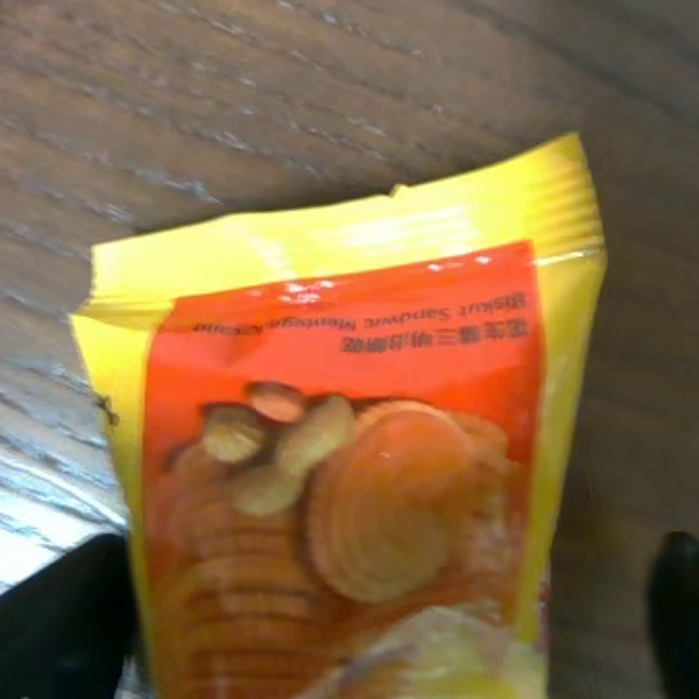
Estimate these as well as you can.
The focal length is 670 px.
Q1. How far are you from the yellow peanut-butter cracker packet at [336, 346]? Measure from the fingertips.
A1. 40 mm

